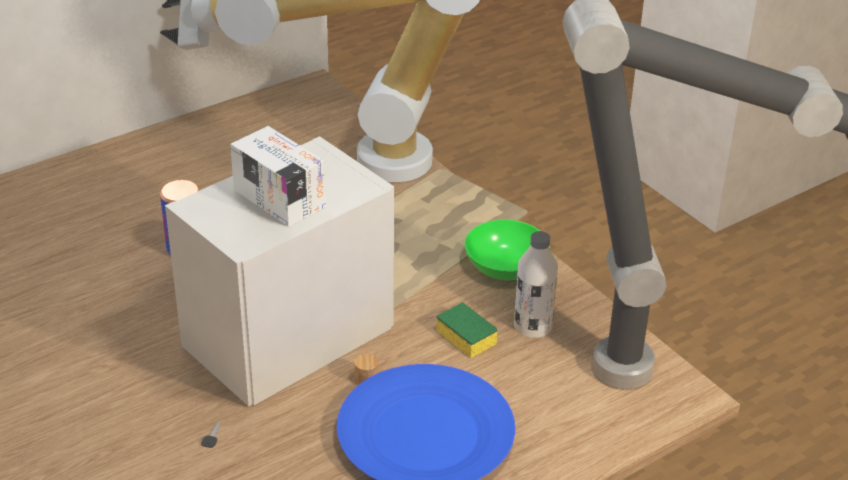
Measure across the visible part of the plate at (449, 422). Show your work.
True size ≈ 25.7 cm
Edge pixels: (337, 422), (514, 422)
Apparent size = 514 - 337 = 177 px
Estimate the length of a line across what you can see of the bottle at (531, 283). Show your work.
True size ≈ 5.9 cm
Edge pixels: (517, 282), (555, 285)
Apparent size = √((555 - 517)² + (285 - 282)²) = 38 px
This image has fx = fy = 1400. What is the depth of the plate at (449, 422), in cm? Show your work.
Distance from the camera = focal length · true size / apparent size = 1400 · 25.7 / 177 = 203.3 cm
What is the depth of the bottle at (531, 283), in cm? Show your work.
Distance from the camera = focal length · true size / apparent size = 1400 · 5.9 / 38 = 217.4 cm
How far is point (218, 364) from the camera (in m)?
2.097
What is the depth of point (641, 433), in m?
2.046
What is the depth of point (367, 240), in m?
2.074
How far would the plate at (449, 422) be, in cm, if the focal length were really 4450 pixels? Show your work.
Distance from the camera = focal length · true size / apparent size = 4450 · 25.7 / 177 = 646.1 cm
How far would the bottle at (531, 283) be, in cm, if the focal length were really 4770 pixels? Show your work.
Distance from the camera = focal length · true size / apparent size = 4770 · 5.9 / 38 = 740.6 cm
